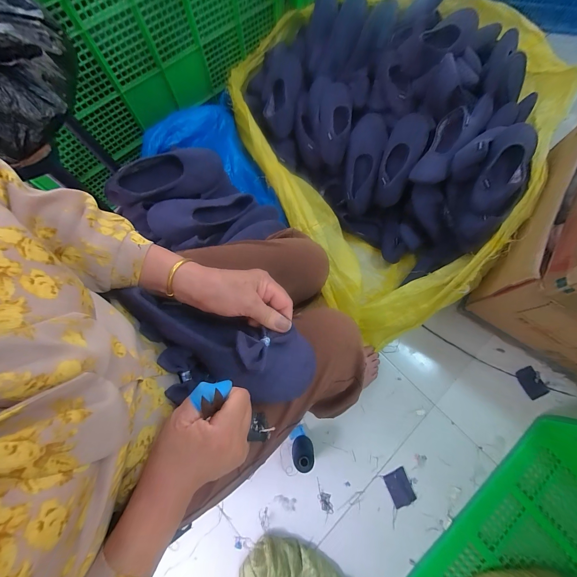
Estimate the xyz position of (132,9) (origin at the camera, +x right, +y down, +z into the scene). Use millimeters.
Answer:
(-377, -673, 628)

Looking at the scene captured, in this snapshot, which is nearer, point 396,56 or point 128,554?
point 128,554

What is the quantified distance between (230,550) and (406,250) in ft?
3.12

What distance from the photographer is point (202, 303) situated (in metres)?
0.29

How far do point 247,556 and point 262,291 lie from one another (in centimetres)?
73.8

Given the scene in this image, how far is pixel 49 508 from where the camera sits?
0.477ft

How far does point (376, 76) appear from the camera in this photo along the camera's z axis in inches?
32.45

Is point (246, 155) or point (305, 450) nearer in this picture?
point (305, 450)

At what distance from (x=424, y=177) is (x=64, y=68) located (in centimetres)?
85.0

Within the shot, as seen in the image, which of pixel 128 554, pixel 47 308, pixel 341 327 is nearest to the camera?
pixel 47 308

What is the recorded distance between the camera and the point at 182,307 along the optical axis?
0.34 meters

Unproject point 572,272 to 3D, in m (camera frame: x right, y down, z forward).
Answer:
(0.527, -0.030, 0.484)

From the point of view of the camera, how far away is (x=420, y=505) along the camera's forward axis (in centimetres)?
67.8

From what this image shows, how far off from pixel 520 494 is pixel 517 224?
69.1 centimetres

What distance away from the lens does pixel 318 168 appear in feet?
2.72

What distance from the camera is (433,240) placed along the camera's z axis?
2.609ft

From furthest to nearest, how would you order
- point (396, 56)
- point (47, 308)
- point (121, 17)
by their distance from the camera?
point (396, 56) > point (121, 17) > point (47, 308)

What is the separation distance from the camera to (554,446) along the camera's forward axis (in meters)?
0.69

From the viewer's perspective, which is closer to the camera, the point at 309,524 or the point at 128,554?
the point at 128,554

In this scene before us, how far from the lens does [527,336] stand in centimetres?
71.2

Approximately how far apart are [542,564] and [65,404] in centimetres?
105.2

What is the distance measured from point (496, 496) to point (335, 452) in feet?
1.39

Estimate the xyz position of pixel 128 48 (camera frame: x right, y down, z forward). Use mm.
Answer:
(-418, -628, 682)
